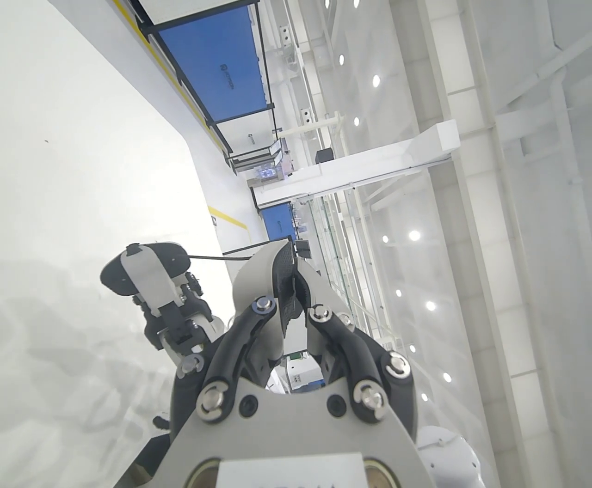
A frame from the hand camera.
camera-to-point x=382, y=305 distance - 4.71 meters
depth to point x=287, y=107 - 4.05 meters
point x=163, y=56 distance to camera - 1.82 meters
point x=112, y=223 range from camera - 0.30 meters
